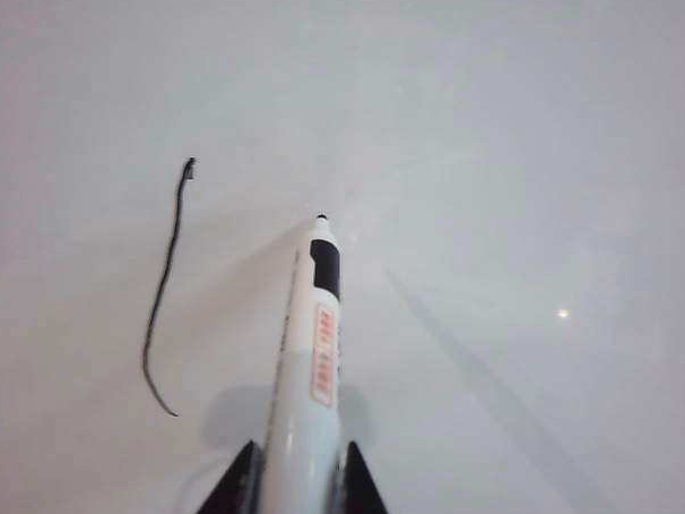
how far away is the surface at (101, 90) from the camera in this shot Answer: 22.2 cm
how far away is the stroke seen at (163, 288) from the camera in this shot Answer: 25.8 cm
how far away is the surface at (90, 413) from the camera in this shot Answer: 32.3 cm
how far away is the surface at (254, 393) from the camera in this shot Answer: 26.7 cm
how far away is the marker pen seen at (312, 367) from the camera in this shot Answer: 11.4 cm
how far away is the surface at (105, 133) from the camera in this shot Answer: 23.0 cm
